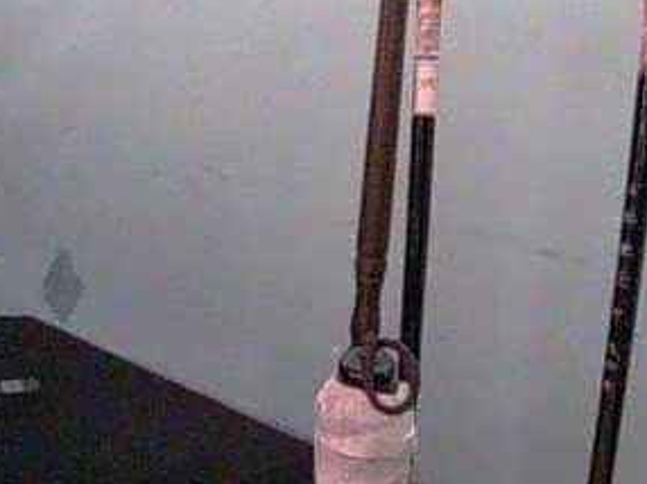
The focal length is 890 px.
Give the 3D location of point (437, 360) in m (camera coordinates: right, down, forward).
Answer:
(0.071, 0.074, 0.559)

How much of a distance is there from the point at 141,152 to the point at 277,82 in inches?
6.60

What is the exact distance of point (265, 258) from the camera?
646 millimetres

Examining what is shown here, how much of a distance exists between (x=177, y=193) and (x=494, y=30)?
30.6 cm

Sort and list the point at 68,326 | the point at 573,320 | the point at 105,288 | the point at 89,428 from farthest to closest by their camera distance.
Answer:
the point at 68,326
the point at 105,288
the point at 89,428
the point at 573,320

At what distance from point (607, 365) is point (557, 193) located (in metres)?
0.20

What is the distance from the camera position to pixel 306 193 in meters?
0.61

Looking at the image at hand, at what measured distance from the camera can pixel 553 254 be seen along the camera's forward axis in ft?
1.62

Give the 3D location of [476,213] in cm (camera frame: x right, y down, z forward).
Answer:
(8.9, -1.7, 52.1)

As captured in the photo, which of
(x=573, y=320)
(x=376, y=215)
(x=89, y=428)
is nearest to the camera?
(x=376, y=215)

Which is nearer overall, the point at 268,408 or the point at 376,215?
the point at 376,215

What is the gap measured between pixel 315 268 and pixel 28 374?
295mm

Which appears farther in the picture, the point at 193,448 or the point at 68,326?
the point at 68,326

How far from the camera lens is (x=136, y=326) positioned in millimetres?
773

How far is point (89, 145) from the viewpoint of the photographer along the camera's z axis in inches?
30.25

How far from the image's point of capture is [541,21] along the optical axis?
47.1 cm

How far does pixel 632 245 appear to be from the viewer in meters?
0.28

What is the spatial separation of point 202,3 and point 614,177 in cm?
32.9

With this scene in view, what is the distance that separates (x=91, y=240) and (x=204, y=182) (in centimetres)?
17.1

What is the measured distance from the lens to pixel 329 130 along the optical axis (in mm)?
583

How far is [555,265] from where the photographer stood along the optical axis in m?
0.49

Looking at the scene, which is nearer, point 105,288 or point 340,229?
point 340,229

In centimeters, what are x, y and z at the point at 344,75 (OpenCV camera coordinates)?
(1.4, -10.6, 56.6)
